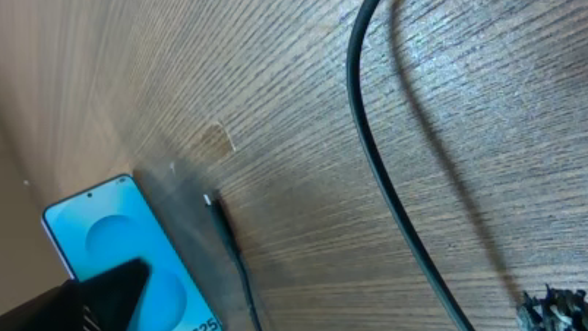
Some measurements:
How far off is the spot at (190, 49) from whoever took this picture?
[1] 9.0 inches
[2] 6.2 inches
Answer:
1
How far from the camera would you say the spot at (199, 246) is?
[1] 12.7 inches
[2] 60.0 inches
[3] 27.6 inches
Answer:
1
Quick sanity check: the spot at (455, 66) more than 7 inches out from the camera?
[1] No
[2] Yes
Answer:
1
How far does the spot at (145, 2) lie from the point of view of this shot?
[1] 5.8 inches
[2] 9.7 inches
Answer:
2
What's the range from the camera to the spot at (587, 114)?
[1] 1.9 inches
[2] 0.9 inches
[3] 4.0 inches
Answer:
3
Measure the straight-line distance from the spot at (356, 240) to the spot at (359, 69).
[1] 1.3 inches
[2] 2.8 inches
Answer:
2
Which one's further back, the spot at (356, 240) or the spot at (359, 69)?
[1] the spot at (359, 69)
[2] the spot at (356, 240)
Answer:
2
